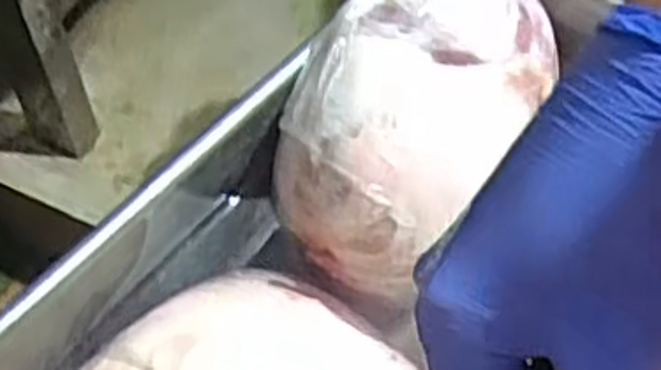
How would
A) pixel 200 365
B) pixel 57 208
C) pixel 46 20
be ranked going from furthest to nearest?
pixel 57 208, pixel 46 20, pixel 200 365

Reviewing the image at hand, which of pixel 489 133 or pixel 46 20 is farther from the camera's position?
pixel 46 20

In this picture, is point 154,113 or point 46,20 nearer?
point 46,20

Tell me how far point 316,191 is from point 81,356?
234 mm

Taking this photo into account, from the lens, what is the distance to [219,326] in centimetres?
85.1

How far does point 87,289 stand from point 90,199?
0.57 m

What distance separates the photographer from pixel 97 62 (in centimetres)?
153.6

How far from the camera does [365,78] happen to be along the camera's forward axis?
87.1 centimetres

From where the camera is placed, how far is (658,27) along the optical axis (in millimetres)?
294

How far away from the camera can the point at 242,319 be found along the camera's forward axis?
2.807 ft

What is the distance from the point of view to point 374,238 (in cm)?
86.3

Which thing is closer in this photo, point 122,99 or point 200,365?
point 200,365

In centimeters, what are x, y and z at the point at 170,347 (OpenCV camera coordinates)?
(-12.3, 12.5, 83.8)

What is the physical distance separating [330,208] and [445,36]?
17.1 centimetres

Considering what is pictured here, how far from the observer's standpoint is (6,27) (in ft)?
4.64

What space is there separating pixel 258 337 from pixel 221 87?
0.87m

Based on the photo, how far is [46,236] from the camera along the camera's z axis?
4.949 ft

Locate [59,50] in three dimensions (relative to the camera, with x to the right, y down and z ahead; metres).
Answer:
(-0.317, -0.158, 1.283)

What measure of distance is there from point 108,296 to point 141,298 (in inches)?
2.09

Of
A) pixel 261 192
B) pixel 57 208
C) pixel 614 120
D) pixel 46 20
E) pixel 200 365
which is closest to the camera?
pixel 614 120

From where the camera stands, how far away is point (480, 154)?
84.8 centimetres

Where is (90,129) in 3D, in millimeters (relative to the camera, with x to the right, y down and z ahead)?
(-309, -72, 1415)

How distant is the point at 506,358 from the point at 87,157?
1.19m
